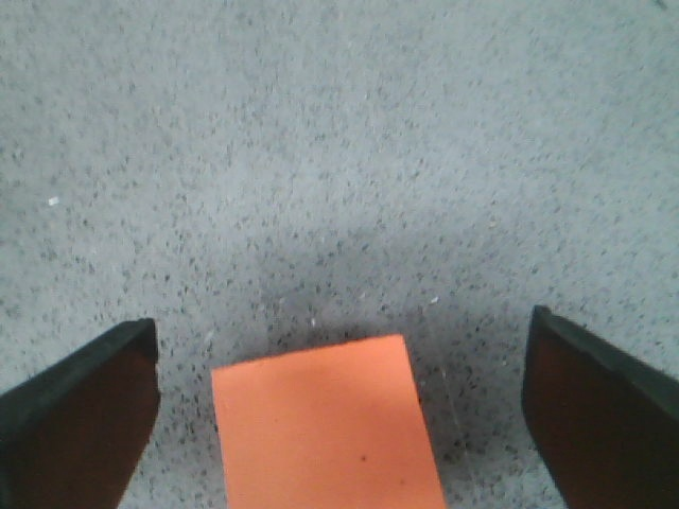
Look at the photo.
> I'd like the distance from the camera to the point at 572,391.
Roughly 9 cm.
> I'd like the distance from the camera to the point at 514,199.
Roughly 26 cm.
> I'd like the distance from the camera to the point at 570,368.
Roughly 9 cm.
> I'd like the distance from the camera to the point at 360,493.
Roughly 14 cm.
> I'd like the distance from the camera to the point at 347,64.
Roughly 29 cm.
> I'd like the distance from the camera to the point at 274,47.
Roughly 29 cm.
